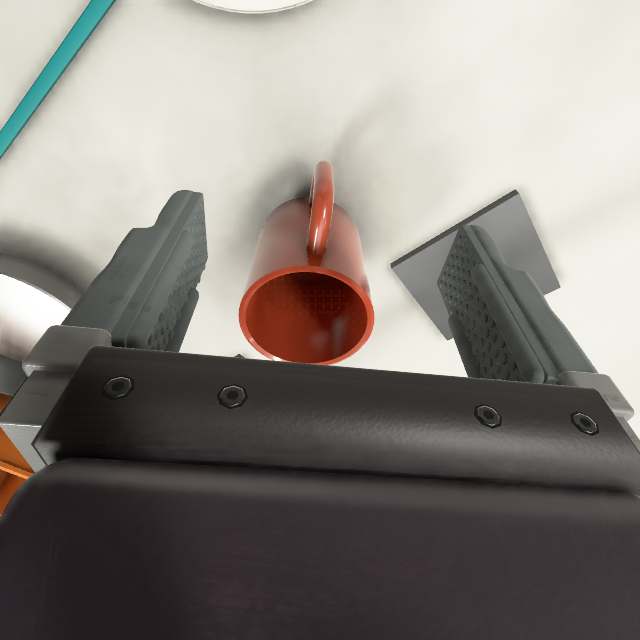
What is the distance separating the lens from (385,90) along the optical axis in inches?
8.94

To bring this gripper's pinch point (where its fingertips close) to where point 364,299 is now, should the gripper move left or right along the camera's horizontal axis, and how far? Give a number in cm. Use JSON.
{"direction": "right", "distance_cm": 2.1}

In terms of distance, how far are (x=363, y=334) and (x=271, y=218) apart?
0.104m

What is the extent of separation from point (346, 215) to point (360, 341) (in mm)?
93

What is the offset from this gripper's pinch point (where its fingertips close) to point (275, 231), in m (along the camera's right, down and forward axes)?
(-0.032, -0.025, 0.092)

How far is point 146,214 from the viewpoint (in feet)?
0.916

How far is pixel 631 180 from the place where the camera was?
26.2cm

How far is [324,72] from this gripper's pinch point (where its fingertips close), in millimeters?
132

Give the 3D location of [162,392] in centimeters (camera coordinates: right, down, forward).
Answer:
(-2.5, 1.1, 6.1)

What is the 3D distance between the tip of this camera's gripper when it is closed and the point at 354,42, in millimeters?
137

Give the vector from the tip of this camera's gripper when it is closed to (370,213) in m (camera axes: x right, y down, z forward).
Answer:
(0.033, -0.046, 0.128)

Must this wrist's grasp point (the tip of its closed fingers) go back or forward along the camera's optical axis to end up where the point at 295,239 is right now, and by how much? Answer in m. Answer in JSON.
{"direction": "forward", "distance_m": 0.074}

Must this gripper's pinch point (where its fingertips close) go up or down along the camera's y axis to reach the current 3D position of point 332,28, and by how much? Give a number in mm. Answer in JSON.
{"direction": "up", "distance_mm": 127}

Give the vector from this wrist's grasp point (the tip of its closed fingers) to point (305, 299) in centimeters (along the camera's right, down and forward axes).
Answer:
(-1.5, 1.5, 14.9)

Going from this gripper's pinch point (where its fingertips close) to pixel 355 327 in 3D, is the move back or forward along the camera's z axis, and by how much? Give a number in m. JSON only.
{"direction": "forward", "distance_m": 0.100}

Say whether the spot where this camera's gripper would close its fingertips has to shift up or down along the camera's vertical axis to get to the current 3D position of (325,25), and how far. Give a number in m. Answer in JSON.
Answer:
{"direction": "up", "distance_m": 0.128}

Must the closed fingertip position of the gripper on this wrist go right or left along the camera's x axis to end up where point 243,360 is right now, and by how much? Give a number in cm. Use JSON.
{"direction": "left", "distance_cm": 1.8}

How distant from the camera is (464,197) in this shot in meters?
0.270

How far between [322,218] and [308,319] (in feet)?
0.331

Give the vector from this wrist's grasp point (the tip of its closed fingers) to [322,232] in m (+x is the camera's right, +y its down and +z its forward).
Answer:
(-0.003, -0.015, 0.050)
